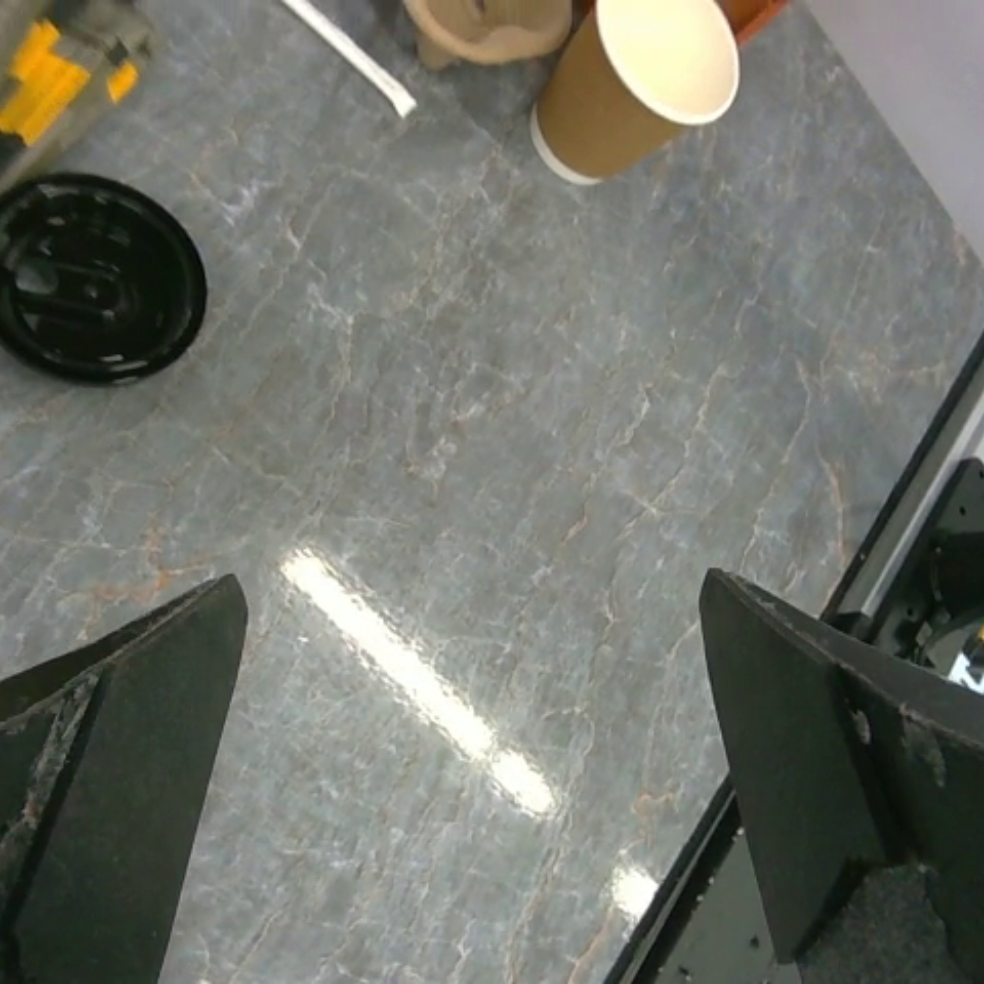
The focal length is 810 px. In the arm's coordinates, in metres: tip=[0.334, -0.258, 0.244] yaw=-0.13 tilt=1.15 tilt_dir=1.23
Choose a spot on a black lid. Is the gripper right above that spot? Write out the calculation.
Black lid: at (87, 281)
Spot straight below the gripper: (260, 643)
Offset right in the picture ≈ -0.084 m
Offset up in the picture ≈ 0.149 m
Picture right, in the arm's axes = (cos(yaw), sin(yaw)) = (cos(-0.13), sin(-0.13)) = (0.992, -0.130)
Picture up, in the arm's axes = (-sin(yaw), cos(yaw)) = (0.130, 0.992)
Move = offset right · picture right + offset up · picture up = -0.084 · (0.992, -0.130) + 0.149 · (0.130, 0.992) = (-0.064, 0.159) m
Target = tip + move = (0.334, -0.258) + (-0.064, 0.159) = (0.270, -0.099) m
Length of the move = √((-0.064)² + 0.159²) = 0.171 m
Lined up (within 0.02 m)? 0.171 ≥ 0.02, so no
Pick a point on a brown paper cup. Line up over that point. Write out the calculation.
Brown paper cup: at (646, 70)
Spot straight below the gripper: (260, 643)
Offset right in the picture ≈ 0.155 m
Offset up in the picture ≈ 0.276 m
Picture right, in the arm's axes = (cos(yaw), sin(yaw)) = (cos(-0.13), sin(-0.13)) = (0.992, -0.130)
Picture up, in the arm's axes = (-sin(yaw), cos(yaw)) = (0.130, 0.992)
Move = offset right · picture right + offset up · picture up = 0.155 · (0.992, -0.130) + 0.276 · (0.130, 0.992) = (0.190, 0.254) m
Target = tip + move = (0.334, -0.258) + (0.190, 0.254) = (0.524, -0.004) m
Length of the move = √(0.190² + 0.254²) = 0.317 m
Lined up before moving (within 0.02 m)? 0.317 ≥ 0.02, so no
